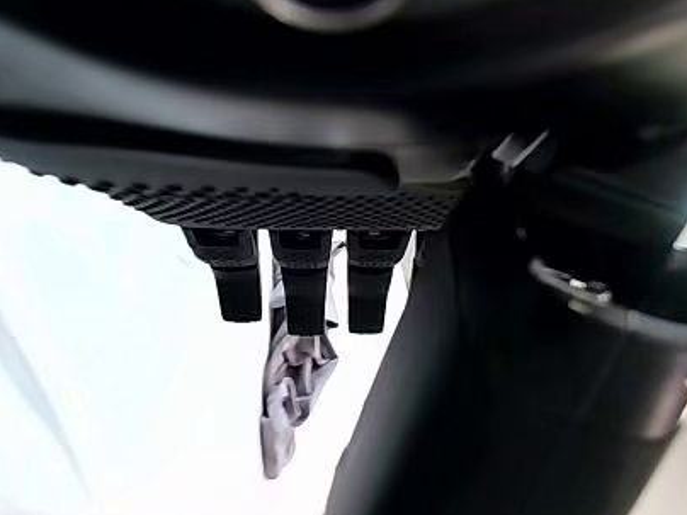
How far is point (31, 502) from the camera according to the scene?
313 millimetres

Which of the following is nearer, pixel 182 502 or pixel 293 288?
pixel 293 288

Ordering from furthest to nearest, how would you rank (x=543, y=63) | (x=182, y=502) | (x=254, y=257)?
(x=182, y=502), (x=254, y=257), (x=543, y=63)

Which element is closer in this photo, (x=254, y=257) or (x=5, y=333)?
(x=254, y=257)

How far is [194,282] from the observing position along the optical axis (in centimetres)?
42.3

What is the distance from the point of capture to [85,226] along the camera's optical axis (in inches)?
16.51

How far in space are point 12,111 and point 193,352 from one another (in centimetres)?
36.5

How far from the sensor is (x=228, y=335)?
1.365 ft

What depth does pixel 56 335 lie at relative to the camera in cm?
36.9

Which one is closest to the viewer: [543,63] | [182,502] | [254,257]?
[543,63]

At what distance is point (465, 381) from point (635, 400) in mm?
19

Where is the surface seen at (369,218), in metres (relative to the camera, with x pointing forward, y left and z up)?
(0.083, -0.004, 0.006)

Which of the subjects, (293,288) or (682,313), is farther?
(293,288)

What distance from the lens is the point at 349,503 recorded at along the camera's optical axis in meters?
0.076

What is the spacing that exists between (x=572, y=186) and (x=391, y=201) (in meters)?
0.024

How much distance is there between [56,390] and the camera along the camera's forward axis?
0.351 meters

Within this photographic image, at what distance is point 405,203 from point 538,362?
3.0 centimetres

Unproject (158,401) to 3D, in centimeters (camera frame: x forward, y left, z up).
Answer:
(37.1, 13.6, -10.7)

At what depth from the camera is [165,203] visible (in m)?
0.078

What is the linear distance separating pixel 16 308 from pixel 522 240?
1.314 ft

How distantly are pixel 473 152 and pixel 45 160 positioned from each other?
0.161 feet

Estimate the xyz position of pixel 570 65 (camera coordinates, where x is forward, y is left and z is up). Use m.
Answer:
(0.050, -0.021, 0.017)

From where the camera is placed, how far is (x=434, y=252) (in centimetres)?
7.3
